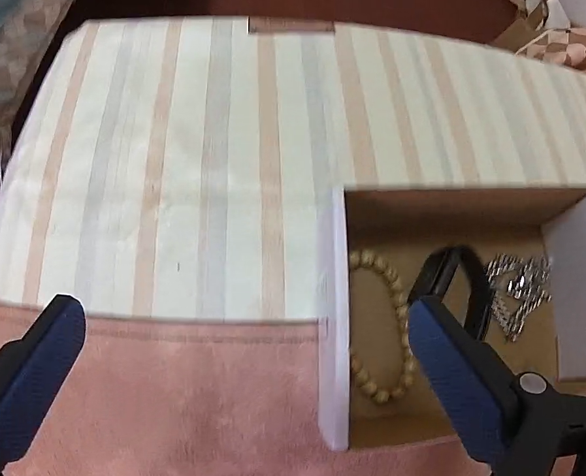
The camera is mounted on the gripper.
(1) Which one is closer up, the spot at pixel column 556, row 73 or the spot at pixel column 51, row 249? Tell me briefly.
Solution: The spot at pixel column 51, row 249 is the nearer one.
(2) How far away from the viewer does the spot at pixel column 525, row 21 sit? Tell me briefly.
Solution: Somewhere near 66.9 cm.
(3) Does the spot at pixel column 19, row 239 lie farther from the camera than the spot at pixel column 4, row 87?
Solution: no
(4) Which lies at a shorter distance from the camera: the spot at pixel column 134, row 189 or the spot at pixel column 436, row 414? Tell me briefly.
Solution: The spot at pixel column 436, row 414 sits closer.
